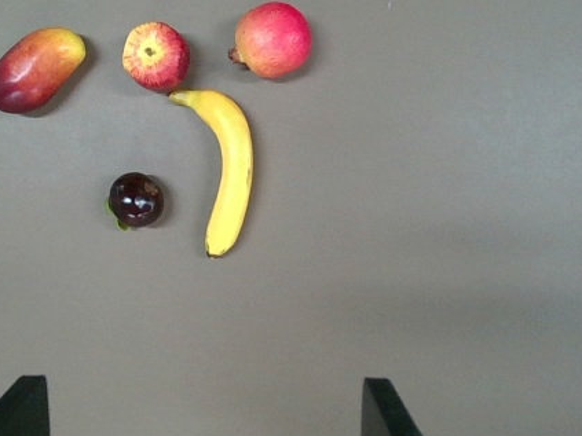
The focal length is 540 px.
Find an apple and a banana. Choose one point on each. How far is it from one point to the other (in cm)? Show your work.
Apple: pixel (156, 59), depth ≈ 54.3 cm
Banana: pixel (216, 109), depth ≈ 57.3 cm
Difference across the image ≈ 7.6 cm
Depth difference = 57.3 - 54.3 = 3.0 cm
Total distance = √(difference across the image² + depth difference²) = √(7.6² + 3.0²) = 8.2 cm
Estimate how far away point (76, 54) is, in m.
0.578
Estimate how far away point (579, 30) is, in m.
0.572
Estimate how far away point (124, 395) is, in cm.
63.9
